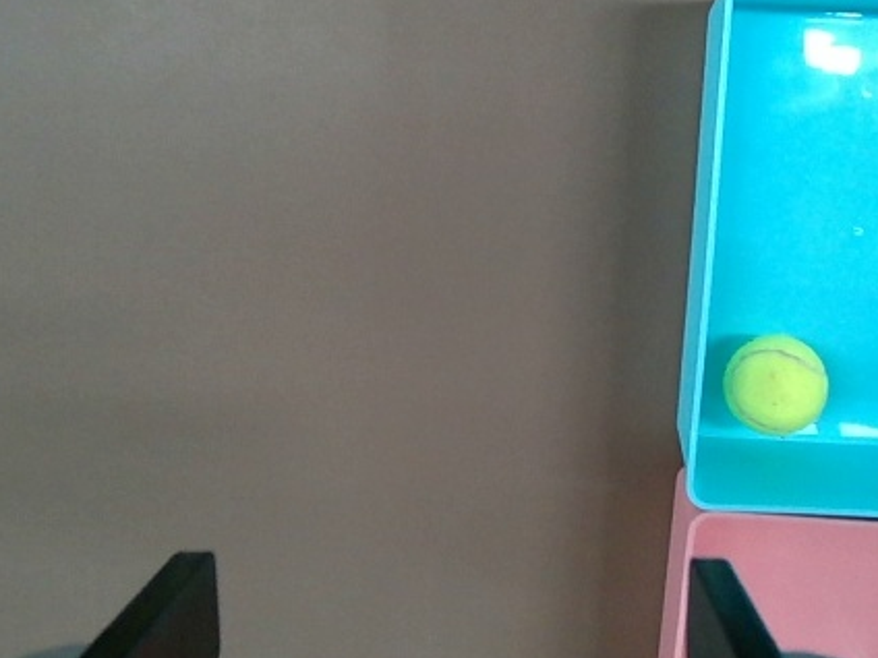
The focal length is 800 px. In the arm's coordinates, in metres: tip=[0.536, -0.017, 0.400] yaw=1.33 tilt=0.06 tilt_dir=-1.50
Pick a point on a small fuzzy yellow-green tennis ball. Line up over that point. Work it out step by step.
Small fuzzy yellow-green tennis ball: at (777, 383)
Going straight down, the gripper lands at: (524, 292)
Offset right in the picture ≈ 0.161 m
Offset up in the picture ≈ -0.050 m
Picture right, in the arm's axes = (cos(yaw), sin(yaw)) = (cos(1.33), sin(1.33)) = (0.238, 0.971)
Picture up, in the arm's axes = (-sin(yaw), cos(yaw)) = (-0.971, 0.238)
Move = offset right · picture right + offset up · picture up = 0.161 · (0.238, 0.971) + (-0.050) · (-0.971, 0.238) = (0.087, 0.144) m
New position = tip + move = (0.536, -0.017) + (0.087, 0.144) = (0.623, 0.127) m
Length of the move = √(0.087² + 0.144²) = 0.168 m
Lined up before moving (within 0.02 m)? 0.168 ≥ 0.02, so no
